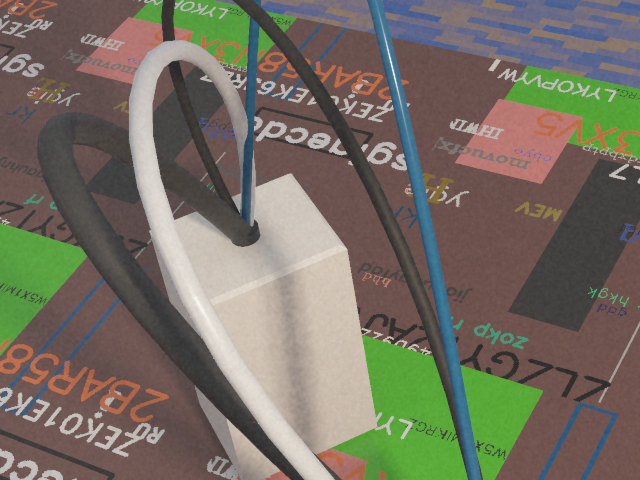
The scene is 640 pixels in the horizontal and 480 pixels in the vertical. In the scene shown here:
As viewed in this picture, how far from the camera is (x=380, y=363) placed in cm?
72.1

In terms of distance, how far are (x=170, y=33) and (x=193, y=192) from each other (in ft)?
0.200

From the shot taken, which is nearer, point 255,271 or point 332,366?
point 255,271

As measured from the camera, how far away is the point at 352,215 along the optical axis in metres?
0.802

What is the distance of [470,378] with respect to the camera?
0.706 metres

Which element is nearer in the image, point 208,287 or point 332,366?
point 208,287

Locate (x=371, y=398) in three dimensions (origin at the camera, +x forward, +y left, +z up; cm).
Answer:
(67.6, -2.4, -7.2)

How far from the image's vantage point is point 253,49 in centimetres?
54.9

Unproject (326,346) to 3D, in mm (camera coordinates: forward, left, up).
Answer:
(642, -3, -46)

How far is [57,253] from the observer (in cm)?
81.2

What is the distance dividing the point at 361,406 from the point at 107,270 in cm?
29.5

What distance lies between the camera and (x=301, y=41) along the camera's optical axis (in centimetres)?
92.7

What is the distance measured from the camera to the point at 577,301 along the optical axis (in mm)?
733

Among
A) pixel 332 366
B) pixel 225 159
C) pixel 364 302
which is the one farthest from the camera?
pixel 225 159

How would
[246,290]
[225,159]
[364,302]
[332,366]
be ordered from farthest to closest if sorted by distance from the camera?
[225,159]
[364,302]
[332,366]
[246,290]

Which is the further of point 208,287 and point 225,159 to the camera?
point 225,159

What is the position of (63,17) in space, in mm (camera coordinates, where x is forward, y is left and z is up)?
(984, 171, 148)

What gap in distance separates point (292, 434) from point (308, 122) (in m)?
0.513

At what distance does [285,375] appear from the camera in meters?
0.642

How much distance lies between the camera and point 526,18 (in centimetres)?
235.3

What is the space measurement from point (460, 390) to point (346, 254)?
0.194 metres

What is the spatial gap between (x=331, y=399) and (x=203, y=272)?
9.6 cm

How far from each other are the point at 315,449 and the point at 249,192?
0.463 feet
